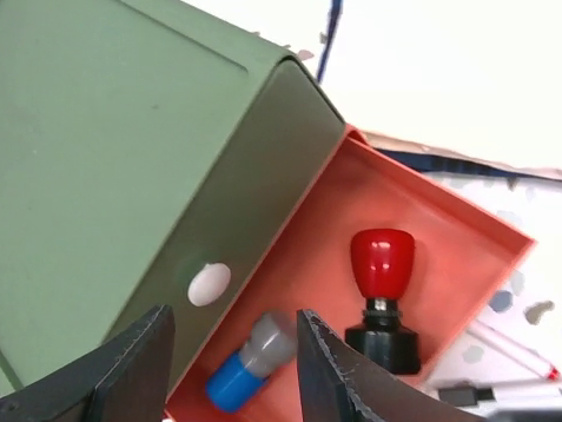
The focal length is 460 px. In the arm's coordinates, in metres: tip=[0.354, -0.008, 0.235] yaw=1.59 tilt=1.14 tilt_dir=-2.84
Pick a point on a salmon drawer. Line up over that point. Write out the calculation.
Salmon drawer: at (468, 252)
Going straight down, the gripper lands at: (352, 326)
Offset right in the image ≈ 0.059 m
Offset up in the image ≈ 0.039 m
Image right, in the arm's axes = (cos(yaw), sin(yaw)) = (cos(1.59), sin(1.59)) = (-0.019, 1.000)
Image up, in the arm's axes = (-sin(yaw), cos(yaw)) = (-1.000, -0.019)
Move = offset right * image right + offset up * image up = 0.059 * (-0.019, 1.000) + 0.039 * (-1.000, -0.019) = (-0.040, 0.058) m
Goal = tip + move = (0.354, -0.008) + (-0.040, 0.058) = (0.314, 0.050) m
Distance to move = sqrt((-0.040)^2 + 0.058^2) = 0.070 m
Lined up already (within 0.02 m)? 0.070 >= 0.02, so no
